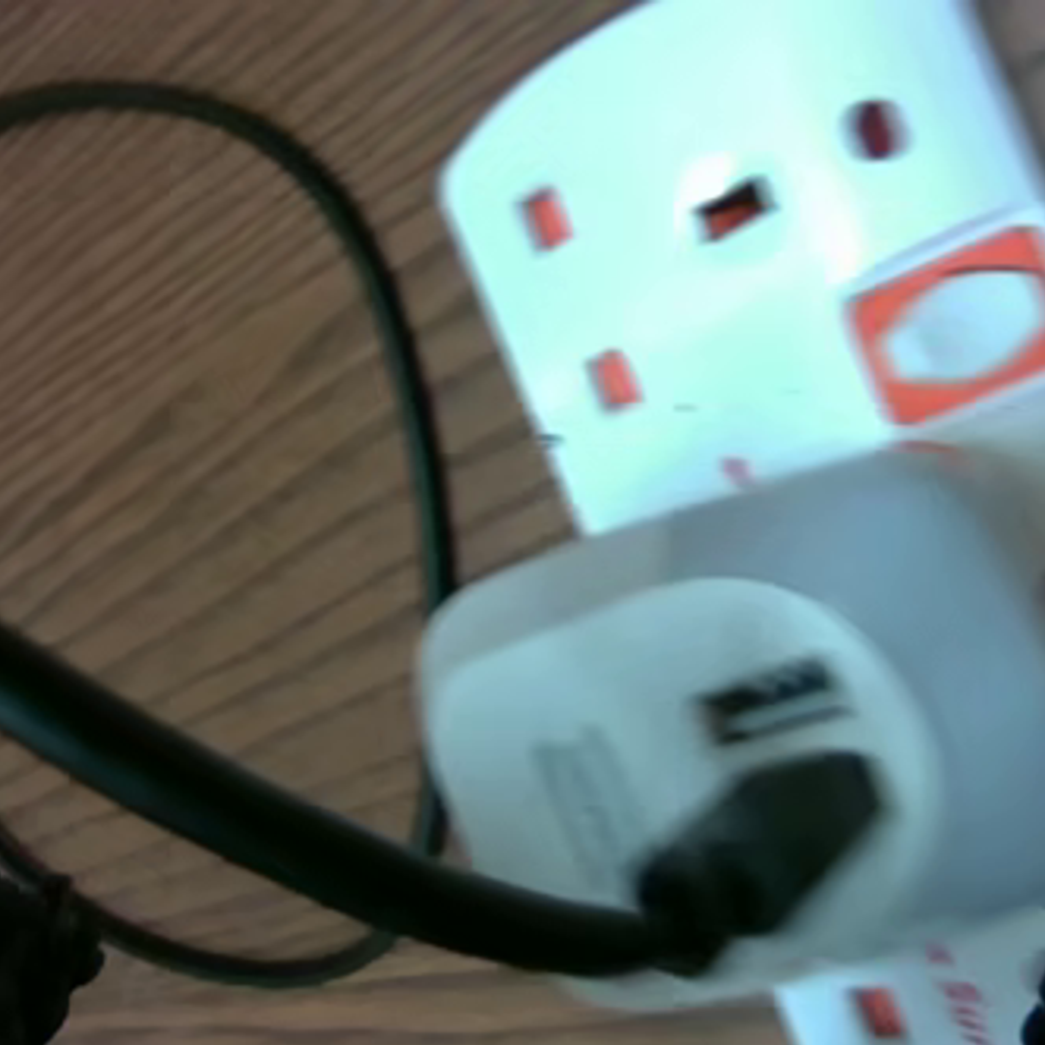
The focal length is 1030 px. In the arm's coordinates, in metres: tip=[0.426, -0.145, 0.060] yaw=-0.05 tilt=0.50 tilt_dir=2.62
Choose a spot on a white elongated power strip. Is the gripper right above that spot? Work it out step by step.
White elongated power strip: pixel (756, 218)
Spot straight below the gripper: (607, 885)
Gap right in the picture ≈ 0.004 m
Gap up in the picture ≈ 0.068 m
Picture right, in the arm's axes = (cos(yaw), sin(yaw)) = (cos(-0.05), sin(-0.05)) = (0.999, -0.050)
Picture up, in the arm's axes = (-sin(yaw), cos(yaw)) = (0.050, 0.999)
Move = gap right × picture right + gap up × picture up = 0.004 × (0.999, -0.050) + 0.068 × (0.050, 0.999) = (0.007, 0.068) m
New position = tip + move = (0.426, -0.145) + (0.007, 0.068) = (0.433, -0.077) m
Distance to move = √(0.007² + 0.068²) = 0.068 m
Lined up (within 0.02 m)? 0.068 ≥ 0.02, so no
